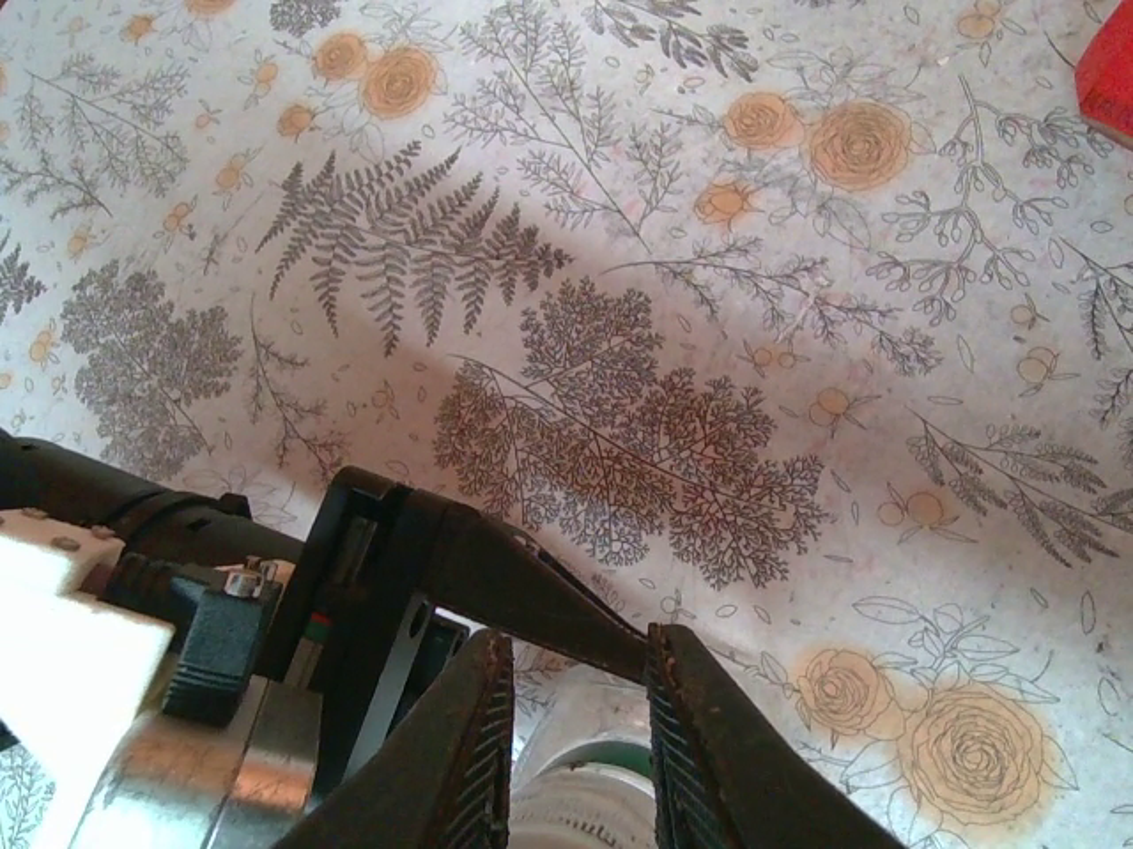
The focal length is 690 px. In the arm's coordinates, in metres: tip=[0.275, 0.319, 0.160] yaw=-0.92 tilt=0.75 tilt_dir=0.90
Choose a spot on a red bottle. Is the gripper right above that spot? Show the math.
Red bottle: pixel (1107, 80)
Spot straight below the gripper: (632, 645)
Gap right in the image: about 0.151 m
Gap up in the image: about 0.174 m
Image right, in the arm's axes = (cos(yaw), sin(yaw)) = (cos(-0.92), sin(-0.92)) = (0.606, -0.796)
Image up, in the arm's axes = (-sin(yaw), cos(yaw)) = (0.796, 0.606)
Move = gap right * image right + gap up * image up = 0.151 * (0.606, -0.796) + 0.174 * (0.796, 0.606) = (0.230, -0.015) m
Target = tip + move = (0.275, 0.319) + (0.230, -0.015) = (0.505, 0.304) m
Distance to move = sqrt(0.230^2 + (-0.015)^2) = 0.230 m
Lined up (within 0.02 m)? 0.230 >= 0.02, so no
